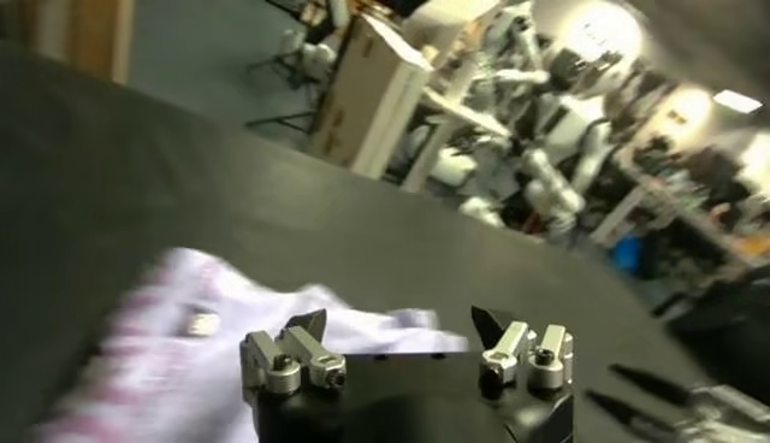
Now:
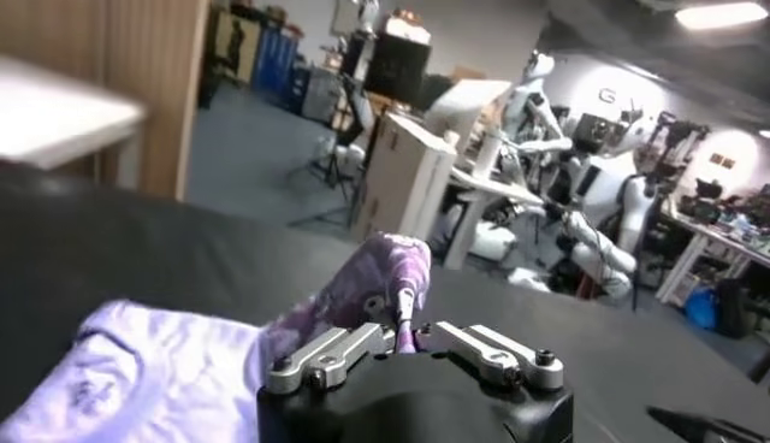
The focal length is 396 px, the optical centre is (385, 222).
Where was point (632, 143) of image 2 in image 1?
[604, 87]
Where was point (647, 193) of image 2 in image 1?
[608, 140]
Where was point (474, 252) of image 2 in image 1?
[434, 175]
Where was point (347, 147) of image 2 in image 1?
[316, 45]
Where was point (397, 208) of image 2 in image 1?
[363, 122]
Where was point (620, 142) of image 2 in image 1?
[594, 84]
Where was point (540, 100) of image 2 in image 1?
[525, 26]
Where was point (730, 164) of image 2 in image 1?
[682, 122]
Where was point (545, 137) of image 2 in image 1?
[522, 67]
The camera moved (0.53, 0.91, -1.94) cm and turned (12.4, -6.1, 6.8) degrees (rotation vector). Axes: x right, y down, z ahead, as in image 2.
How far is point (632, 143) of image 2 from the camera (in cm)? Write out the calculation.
In image 1: (604, 87)
Lens distortion: small
Corrected for the turn = (604, 87) rotated by (-12.4, 6.1, -6.8) degrees = (635, 145)
Parallax in x = 635 - 632 = 3 px, too small to triangulate
Depth: about 189.3 cm
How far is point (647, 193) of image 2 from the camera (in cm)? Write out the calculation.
In image 1: (608, 140)
Lens distortion: small
Corrected for the turn = (608, 140) rotated by (-12.4, 6.1, -6.8) degrees = (653, 195)
Parallax in x = 653 - 647 = 6 px, too small to triangulate
Depth: about 176.8 cm
